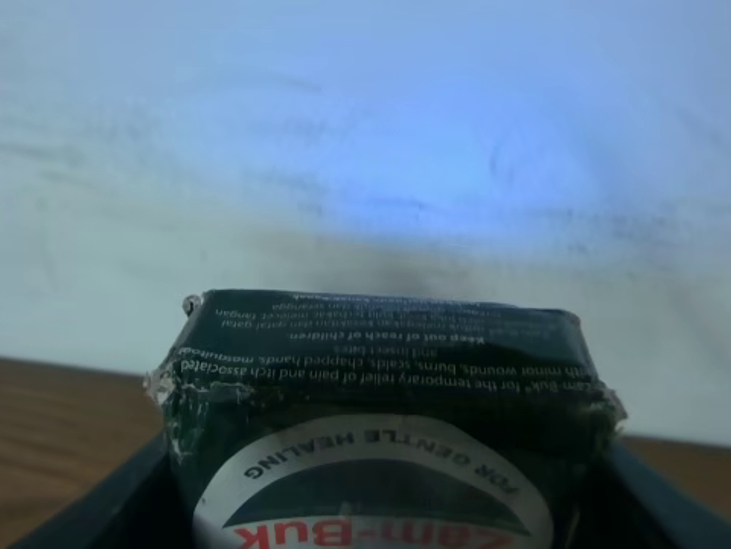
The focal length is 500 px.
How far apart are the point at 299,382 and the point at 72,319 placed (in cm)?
25.6

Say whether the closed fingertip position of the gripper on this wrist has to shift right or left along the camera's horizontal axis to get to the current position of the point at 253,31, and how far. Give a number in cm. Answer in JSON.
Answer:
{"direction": "left", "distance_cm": 3.8}

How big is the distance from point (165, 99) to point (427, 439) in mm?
170

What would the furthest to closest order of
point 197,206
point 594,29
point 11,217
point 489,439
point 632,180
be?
1. point 11,217
2. point 197,206
3. point 632,180
4. point 594,29
5. point 489,439

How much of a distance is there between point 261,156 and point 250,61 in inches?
1.37

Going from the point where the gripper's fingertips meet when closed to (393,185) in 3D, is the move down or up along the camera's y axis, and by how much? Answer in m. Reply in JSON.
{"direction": "up", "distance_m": 0.069}

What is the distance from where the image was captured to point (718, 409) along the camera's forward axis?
0.817 ft

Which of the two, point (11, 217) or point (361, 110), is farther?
point (11, 217)

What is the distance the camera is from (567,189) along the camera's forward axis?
18.1cm

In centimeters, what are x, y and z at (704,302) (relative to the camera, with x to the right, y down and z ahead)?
(13.8, 1.2, 20.0)

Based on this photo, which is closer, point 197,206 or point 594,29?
point 594,29

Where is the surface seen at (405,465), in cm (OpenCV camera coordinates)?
(0.5, 2.4, 6.2)

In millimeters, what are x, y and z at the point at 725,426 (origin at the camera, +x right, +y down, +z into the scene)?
(190, 80, 258)

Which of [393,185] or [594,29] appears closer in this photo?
[594,29]

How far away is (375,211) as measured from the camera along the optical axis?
19.8cm

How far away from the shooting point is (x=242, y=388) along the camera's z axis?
6.0 cm

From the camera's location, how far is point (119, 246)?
0.231 meters

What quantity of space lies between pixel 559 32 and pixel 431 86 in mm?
42

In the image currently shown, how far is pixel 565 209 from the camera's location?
7.31 inches

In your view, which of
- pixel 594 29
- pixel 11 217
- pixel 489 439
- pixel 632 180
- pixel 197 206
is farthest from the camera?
pixel 11 217

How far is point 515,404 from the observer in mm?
60

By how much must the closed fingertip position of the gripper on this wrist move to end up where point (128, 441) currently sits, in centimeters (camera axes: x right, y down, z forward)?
(-12.6, 5.5, 16.8)

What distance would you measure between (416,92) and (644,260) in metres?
0.109

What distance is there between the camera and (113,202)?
0.217m

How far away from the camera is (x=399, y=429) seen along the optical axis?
6.1cm

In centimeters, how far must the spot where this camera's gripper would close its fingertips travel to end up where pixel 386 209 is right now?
11.9

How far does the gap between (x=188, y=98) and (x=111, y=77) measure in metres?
0.030
